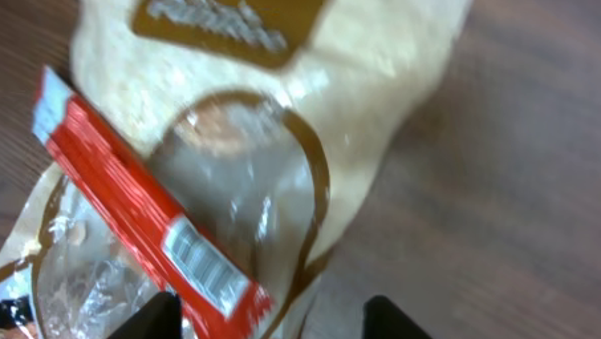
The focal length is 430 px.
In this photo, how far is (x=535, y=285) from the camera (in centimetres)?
14.7

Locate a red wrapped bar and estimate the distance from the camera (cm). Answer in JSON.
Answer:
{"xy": [142, 220], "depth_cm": 14.9}

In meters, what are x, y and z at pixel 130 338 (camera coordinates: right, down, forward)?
(-0.028, 0.028, 0.070)

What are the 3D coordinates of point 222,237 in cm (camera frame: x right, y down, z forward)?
(-2.9, 2.5, 16.0)

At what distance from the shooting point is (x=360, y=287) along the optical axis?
0.539 ft

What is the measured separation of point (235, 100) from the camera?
0.151 metres

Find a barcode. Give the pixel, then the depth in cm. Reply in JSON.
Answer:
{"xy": [198, 261], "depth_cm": 13.6}

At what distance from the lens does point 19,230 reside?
185 mm

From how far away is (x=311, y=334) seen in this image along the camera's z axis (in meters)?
0.171

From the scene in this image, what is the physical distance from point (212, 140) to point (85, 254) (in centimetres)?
7.5

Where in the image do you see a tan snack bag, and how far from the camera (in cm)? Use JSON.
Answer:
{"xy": [252, 67], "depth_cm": 14.7}

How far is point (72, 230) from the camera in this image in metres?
0.180

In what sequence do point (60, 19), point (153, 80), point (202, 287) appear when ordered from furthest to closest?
point (60, 19), point (153, 80), point (202, 287)

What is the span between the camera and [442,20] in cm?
15.0

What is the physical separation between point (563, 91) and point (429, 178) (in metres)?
0.050

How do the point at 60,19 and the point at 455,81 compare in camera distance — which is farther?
the point at 60,19

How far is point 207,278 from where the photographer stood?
0.133m

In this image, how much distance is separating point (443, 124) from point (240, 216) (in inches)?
3.15

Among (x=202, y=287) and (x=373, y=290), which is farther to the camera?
(x=373, y=290)

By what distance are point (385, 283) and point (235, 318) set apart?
0.196ft
